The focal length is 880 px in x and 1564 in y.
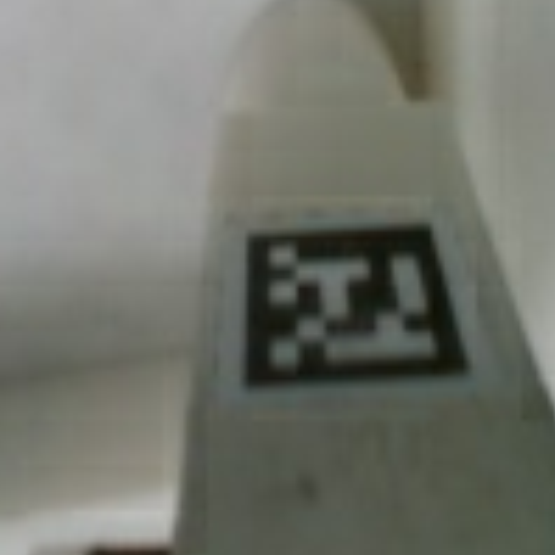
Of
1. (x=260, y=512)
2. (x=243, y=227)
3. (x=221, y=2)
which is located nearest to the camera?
(x=260, y=512)

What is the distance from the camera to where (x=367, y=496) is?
6.7cm

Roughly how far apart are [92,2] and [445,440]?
8.9 centimetres

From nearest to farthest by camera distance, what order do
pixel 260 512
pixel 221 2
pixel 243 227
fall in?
pixel 260 512 → pixel 243 227 → pixel 221 2

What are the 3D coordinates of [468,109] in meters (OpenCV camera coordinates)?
(0.027, -0.013, 0.124)

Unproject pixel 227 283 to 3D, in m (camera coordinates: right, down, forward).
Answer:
(-0.005, 0.000, 0.085)

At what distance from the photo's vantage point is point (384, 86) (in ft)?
0.45

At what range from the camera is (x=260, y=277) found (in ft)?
0.28

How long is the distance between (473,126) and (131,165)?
0.06 metres

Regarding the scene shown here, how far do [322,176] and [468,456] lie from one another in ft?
0.11

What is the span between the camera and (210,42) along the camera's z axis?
0.14 metres

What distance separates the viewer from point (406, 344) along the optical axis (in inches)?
3.07

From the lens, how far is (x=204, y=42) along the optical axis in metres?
0.14

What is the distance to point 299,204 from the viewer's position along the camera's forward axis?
93 mm

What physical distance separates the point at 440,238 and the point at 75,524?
2.76 inches

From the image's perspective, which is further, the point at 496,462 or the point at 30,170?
the point at 30,170

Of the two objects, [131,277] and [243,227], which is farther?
[131,277]

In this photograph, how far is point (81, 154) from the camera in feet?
0.48

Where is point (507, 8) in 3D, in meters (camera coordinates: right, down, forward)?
(0.032, -0.021, 0.121)

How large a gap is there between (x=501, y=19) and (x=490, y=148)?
0.42 inches

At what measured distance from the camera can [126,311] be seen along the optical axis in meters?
0.15

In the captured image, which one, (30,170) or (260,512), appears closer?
(260,512)
